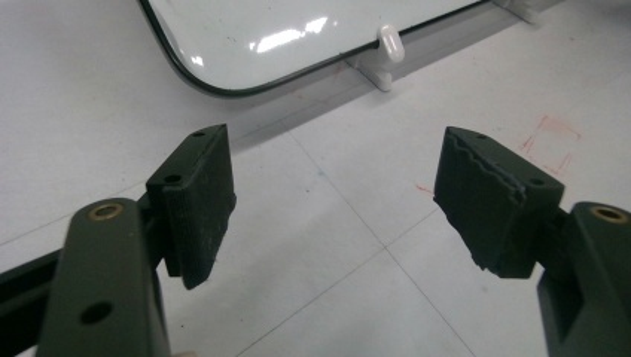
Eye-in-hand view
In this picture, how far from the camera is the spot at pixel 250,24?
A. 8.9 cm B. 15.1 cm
B
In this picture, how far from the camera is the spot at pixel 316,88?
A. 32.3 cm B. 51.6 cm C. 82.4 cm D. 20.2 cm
D
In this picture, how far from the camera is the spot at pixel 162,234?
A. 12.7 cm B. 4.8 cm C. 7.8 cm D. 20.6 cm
C
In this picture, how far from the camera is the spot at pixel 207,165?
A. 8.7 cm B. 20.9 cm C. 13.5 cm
A
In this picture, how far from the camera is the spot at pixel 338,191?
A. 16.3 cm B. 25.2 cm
A
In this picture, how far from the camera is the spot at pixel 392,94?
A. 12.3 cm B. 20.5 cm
B
